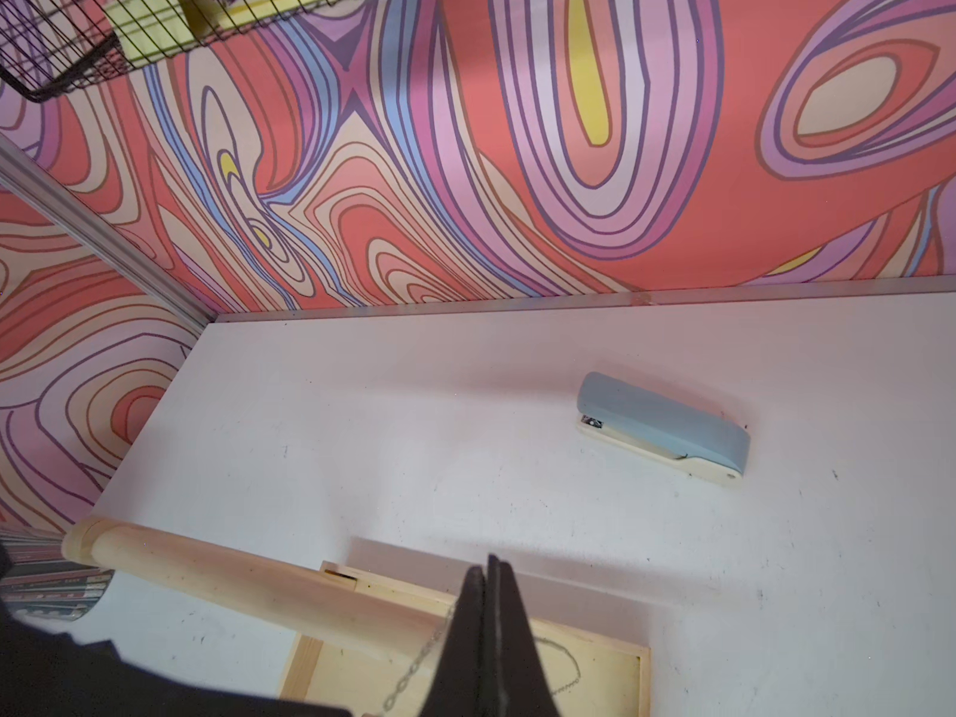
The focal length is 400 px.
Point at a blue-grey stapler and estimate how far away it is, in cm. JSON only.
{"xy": [637, 419], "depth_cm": 35.6}
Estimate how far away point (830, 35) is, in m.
0.29
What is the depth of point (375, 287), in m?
0.62
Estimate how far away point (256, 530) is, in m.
0.48
